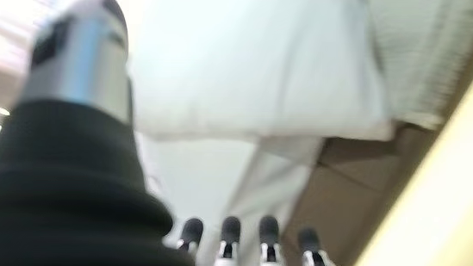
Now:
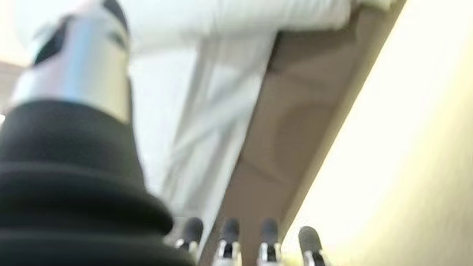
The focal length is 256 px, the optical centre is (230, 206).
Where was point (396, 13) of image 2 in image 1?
[440, 131]
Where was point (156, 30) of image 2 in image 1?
[228, 127]
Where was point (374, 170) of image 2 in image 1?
out of view
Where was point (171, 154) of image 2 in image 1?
[221, 220]
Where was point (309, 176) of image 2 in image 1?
[346, 263]
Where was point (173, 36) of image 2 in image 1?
[241, 133]
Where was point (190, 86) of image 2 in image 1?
[248, 170]
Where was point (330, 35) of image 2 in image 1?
[376, 144]
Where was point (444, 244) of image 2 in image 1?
out of view
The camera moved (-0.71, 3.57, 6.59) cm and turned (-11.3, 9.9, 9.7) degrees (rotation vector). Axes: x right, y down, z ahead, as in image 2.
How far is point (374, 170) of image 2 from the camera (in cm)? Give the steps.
In image 1: out of view, so can't triangulate
Depth by eye ≈ 63.7 cm
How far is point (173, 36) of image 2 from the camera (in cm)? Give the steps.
In image 1: (241, 133)
Lens distortion: small
With the camera's turn undone = (241, 133) rotated by (11.3, -9.9, -9.7) degrees = (177, 76)
Disparity in y = 76 - 36 = 40 px
Pixels from centre = 76 - 206 = -130 px
Depth = (focal length · move down - pixels from centre · move ahead) / disparity = (256 · 3.57 - (-130) · 6.59) / 40 = (913.92 - (-856.7)) / 40 = 1770.62 / 40 = 44.3 cm
